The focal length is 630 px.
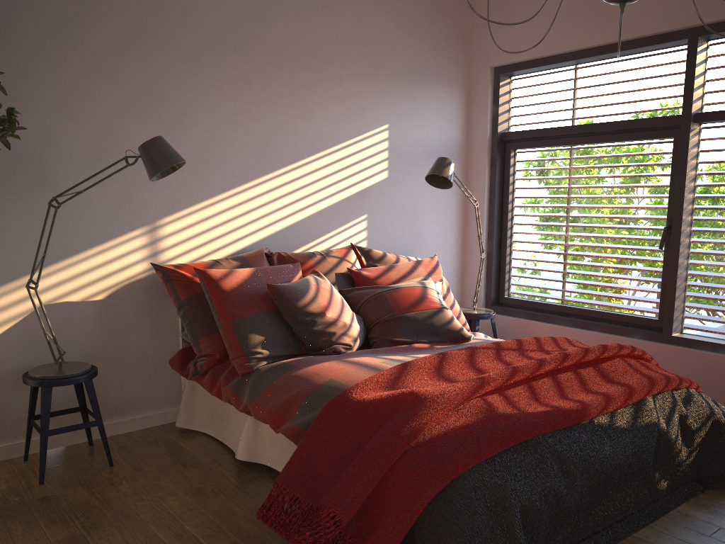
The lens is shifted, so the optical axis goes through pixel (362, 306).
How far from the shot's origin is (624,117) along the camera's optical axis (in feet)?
14.0

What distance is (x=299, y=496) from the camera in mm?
2282

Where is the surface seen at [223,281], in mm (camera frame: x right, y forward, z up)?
(-718, 3237, 129)

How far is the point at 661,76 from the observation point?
405 centimetres

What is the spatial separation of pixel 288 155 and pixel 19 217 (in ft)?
5.34

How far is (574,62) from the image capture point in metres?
4.45

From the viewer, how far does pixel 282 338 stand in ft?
10.7

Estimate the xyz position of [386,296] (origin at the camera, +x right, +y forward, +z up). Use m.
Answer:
(0.14, 3.66, 0.06)

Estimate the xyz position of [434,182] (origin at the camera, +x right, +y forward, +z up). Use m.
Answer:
(0.49, 4.29, 0.85)

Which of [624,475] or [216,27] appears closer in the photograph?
[624,475]

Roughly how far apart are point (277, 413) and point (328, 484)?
621 millimetres

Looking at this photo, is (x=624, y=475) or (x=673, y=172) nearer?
(x=624, y=475)

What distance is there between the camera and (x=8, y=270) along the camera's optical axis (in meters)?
3.11

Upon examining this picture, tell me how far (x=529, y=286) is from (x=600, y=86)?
1545mm

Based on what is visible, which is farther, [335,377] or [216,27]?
[216,27]

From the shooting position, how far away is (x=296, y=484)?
233cm

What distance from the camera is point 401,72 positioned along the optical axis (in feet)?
14.9

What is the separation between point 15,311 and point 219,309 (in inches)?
39.9

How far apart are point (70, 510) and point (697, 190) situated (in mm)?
3931

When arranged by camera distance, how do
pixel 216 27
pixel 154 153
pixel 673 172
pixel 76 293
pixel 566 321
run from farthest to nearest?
pixel 566 321 > pixel 673 172 > pixel 216 27 > pixel 76 293 > pixel 154 153

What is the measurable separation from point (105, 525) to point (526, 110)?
4.06m

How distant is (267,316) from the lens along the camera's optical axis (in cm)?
327

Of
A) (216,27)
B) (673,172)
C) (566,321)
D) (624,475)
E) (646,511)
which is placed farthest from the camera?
(566,321)
